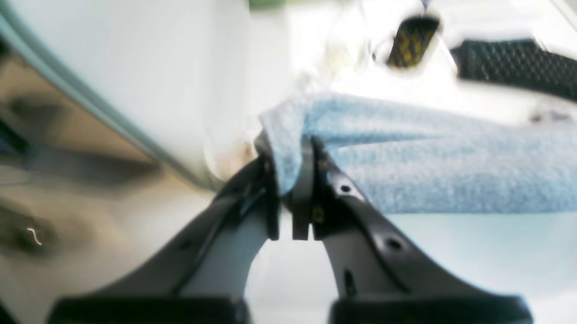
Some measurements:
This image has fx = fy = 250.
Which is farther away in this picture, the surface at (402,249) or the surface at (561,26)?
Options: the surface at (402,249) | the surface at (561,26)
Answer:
the surface at (561,26)
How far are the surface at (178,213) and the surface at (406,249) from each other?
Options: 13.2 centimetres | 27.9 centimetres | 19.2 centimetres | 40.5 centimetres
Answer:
40.5 centimetres
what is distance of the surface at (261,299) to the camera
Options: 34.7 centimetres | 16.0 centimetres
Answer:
34.7 centimetres
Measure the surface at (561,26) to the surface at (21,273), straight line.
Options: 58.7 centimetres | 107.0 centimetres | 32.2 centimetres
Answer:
107.0 centimetres
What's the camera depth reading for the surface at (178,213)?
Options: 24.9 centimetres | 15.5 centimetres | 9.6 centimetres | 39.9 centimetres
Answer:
39.9 centimetres
